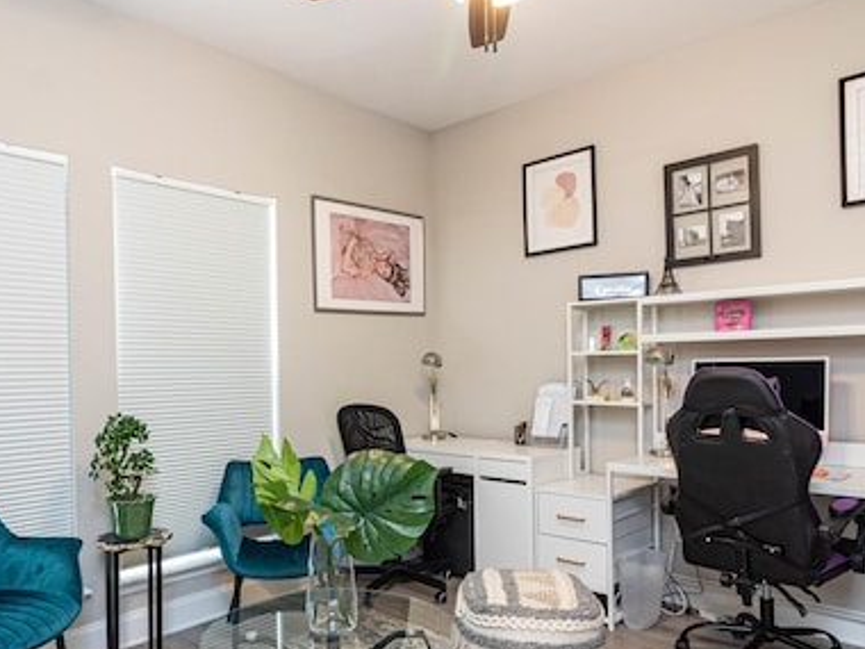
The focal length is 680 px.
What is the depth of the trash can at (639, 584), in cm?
330.9
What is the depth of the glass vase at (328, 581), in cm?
212.7
